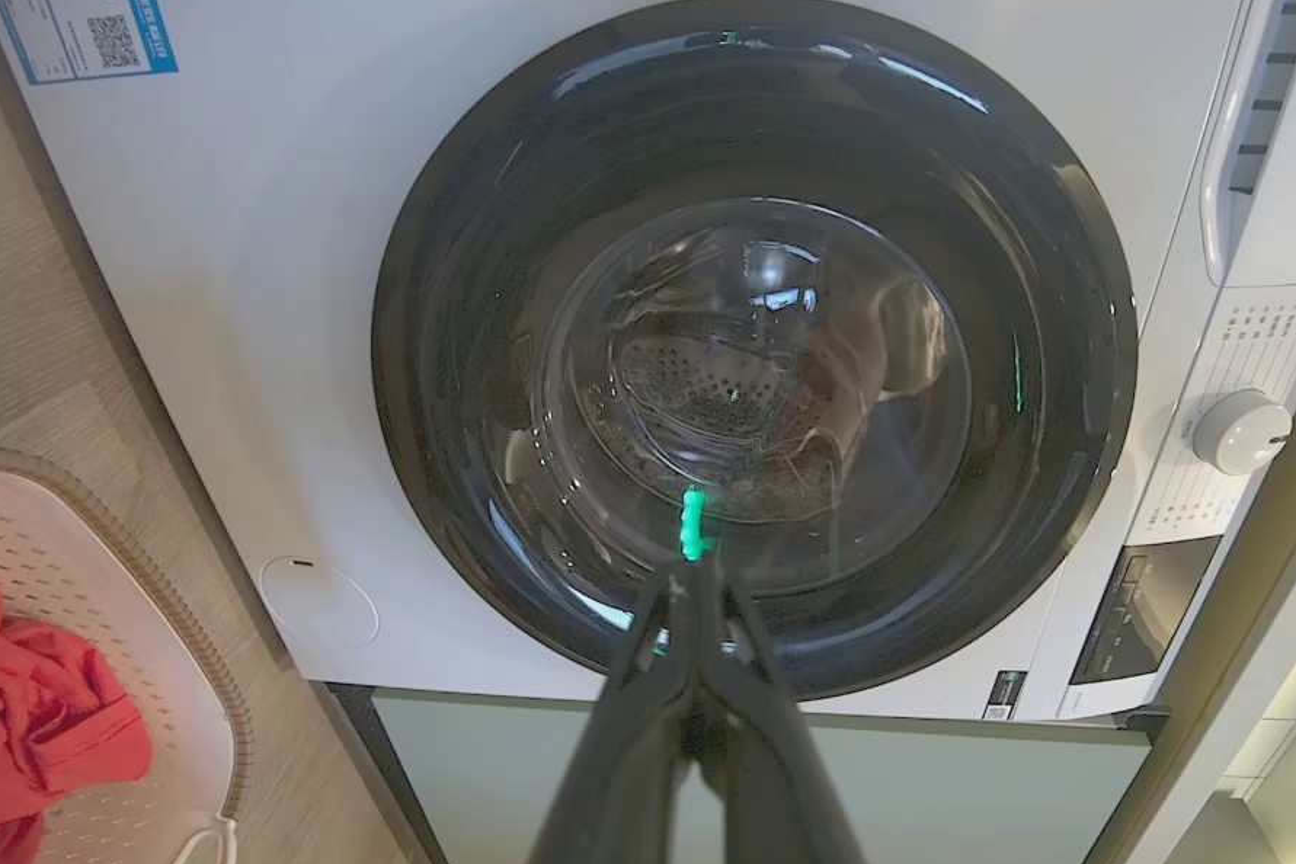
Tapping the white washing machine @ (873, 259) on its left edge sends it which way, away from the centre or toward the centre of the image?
away from the centre
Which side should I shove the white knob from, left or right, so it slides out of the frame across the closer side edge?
left
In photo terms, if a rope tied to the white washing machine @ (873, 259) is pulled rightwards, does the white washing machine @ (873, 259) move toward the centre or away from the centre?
away from the centre
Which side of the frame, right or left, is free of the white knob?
left
